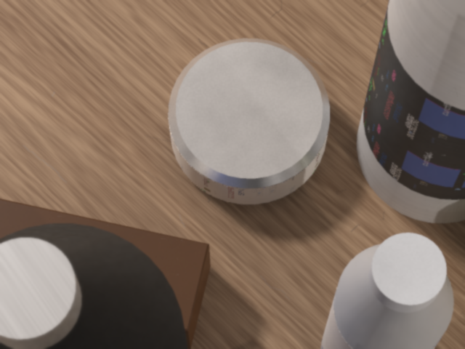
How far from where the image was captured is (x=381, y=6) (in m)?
0.760

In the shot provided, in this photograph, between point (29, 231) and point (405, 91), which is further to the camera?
point (405, 91)

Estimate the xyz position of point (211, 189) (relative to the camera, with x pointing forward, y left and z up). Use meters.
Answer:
(0.707, 0.011, -0.008)

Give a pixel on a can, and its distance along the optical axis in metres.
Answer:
[248,121], 0.699 metres

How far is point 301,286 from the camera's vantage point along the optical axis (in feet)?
2.316

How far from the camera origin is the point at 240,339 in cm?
69.7

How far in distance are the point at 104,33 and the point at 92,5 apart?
1.9 centimetres

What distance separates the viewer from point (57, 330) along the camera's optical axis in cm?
38.6

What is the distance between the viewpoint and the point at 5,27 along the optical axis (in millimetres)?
756

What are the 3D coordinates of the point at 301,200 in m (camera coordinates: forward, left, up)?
(0.722, -0.037, -0.014)

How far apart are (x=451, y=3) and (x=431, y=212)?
21.9 centimetres

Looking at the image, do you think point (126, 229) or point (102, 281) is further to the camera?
point (126, 229)

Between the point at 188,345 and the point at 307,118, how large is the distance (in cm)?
13.2

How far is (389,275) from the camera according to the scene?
1.766 feet

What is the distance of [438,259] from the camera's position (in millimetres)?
540

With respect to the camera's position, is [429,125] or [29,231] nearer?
[29,231]

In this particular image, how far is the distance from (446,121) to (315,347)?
163 mm

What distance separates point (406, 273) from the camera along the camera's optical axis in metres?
0.538
